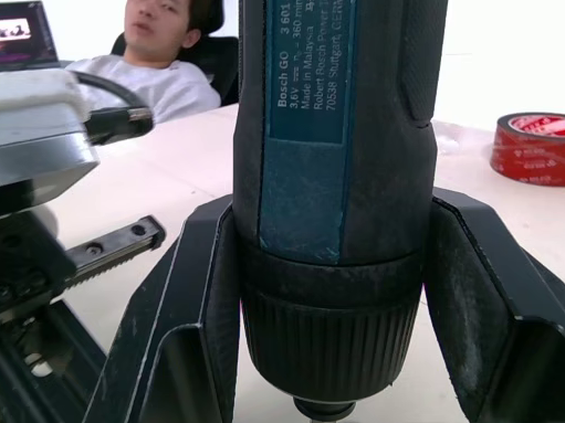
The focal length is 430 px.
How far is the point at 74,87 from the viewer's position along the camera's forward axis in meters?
0.10

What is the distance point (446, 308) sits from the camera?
76 mm

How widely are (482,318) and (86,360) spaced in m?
0.11

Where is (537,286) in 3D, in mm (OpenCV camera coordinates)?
(36, 11, 63)

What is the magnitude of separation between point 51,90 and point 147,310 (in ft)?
0.20

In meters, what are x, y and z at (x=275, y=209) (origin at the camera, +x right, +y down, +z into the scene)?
(-0.001, 0.000, 0.074)

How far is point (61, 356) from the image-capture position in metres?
0.13

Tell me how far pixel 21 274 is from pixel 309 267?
0.332 ft

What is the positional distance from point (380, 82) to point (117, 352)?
0.176ft

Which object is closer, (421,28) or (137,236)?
(421,28)

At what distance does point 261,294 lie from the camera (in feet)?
0.27

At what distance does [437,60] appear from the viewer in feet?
0.22

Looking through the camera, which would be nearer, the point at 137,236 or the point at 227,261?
the point at 227,261

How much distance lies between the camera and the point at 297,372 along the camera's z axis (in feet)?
0.28

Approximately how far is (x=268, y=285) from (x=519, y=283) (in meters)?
0.04

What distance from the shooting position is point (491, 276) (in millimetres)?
64

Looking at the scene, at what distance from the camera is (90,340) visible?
0.440 ft

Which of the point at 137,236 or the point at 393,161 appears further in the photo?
the point at 137,236

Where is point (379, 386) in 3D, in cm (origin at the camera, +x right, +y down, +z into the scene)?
(2.0, 3.6, 9.1)

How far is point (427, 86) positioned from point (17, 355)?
0.13 metres

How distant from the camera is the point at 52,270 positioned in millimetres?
137
